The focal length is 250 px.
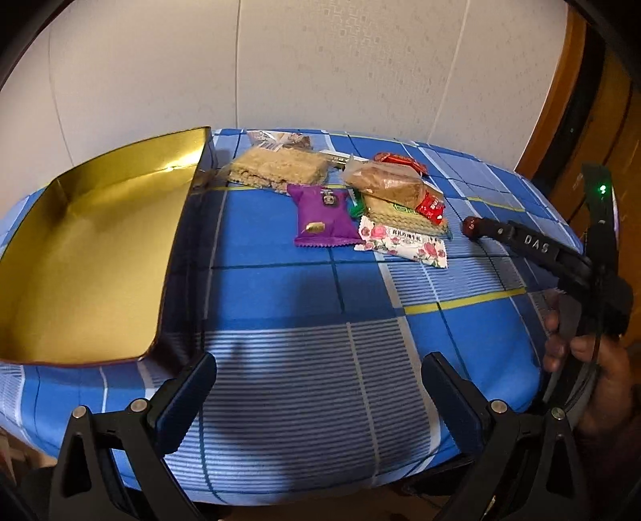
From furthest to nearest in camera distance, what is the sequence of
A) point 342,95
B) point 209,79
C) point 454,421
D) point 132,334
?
point 342,95 > point 209,79 > point 132,334 > point 454,421

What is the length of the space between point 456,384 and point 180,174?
1.065ft

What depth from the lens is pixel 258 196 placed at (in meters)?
0.23

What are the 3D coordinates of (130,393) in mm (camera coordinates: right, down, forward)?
(-119, 74, 109)

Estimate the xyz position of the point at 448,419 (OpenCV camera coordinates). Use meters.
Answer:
(0.050, 0.055, 0.074)

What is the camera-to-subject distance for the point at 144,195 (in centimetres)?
22.1

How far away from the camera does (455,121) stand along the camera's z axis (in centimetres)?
39.7

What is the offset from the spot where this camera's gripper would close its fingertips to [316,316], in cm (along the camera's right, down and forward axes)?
(-0.1, -0.9, 3.0)

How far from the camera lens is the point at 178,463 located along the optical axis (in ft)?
0.30

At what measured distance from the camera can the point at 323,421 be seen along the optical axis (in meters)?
0.12

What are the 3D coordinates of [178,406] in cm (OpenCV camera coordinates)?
(-4.9, 4.6, 6.8)

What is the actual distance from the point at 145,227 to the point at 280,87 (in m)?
0.32

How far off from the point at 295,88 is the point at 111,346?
434mm

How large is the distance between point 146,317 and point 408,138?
1.749ft

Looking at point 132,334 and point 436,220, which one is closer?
point 132,334

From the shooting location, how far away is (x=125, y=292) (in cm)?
15.2

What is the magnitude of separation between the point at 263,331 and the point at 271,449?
0.07 m

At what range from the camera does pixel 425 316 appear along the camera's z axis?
169 millimetres

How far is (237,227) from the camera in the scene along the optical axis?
20.2 centimetres

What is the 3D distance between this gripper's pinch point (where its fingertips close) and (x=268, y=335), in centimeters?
3.6

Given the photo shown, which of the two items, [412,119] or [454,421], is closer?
[454,421]

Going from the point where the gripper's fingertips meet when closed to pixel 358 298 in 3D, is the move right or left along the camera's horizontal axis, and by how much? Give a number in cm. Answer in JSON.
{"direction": "right", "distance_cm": 2.9}

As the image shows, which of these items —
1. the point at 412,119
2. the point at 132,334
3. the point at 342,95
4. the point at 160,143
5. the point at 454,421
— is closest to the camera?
the point at 454,421

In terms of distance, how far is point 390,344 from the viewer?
0.504ft

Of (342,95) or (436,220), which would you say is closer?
(436,220)

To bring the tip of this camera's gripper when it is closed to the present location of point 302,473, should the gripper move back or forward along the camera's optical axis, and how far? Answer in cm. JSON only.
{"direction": "back", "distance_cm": 2.9}

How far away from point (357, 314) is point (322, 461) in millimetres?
98
